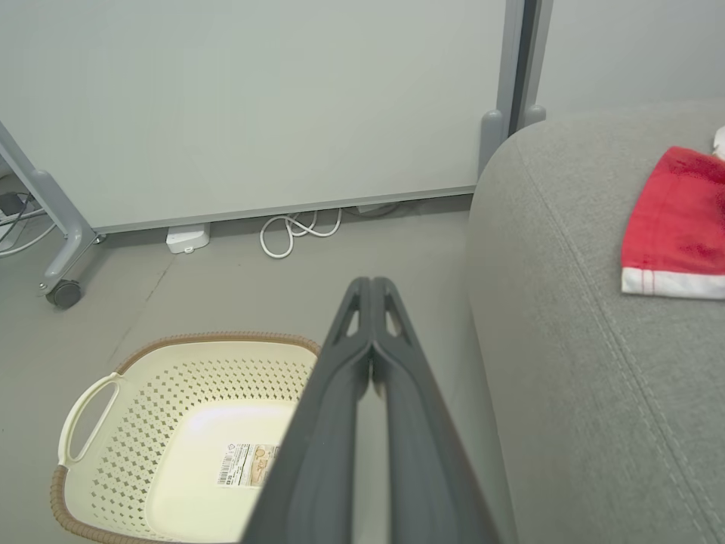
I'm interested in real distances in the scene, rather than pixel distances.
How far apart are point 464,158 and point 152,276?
2.444 feet

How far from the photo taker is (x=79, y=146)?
2.455 feet

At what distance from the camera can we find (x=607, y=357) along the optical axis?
0.213 metres

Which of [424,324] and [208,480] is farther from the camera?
[424,324]

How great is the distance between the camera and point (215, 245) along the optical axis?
2.983ft

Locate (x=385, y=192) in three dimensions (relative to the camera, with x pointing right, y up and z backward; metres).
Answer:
(0.051, 0.178, -0.819)

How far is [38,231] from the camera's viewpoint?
108.8 centimetres

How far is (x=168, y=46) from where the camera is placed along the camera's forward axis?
2.033 feet

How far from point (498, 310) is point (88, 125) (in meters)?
0.827

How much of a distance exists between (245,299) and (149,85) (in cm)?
43.3

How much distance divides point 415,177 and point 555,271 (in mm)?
560

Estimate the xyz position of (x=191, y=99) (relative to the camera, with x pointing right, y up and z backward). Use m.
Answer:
(-0.317, 0.320, -0.681)

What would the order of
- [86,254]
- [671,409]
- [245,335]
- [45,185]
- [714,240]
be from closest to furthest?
[671,409], [714,240], [245,335], [45,185], [86,254]

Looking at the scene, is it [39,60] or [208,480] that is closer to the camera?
[208,480]

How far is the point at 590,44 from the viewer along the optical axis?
0.604 meters

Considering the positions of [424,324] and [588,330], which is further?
[424,324]

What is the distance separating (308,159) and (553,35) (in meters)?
0.497

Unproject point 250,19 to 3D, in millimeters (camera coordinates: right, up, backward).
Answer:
(-183, 412, -591)

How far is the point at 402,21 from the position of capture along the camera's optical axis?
0.590 m

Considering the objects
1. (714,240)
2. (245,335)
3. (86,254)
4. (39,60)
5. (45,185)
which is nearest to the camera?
(714,240)

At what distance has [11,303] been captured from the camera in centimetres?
86.0

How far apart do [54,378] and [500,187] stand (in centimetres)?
82.9

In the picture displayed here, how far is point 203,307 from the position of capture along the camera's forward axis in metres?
0.762
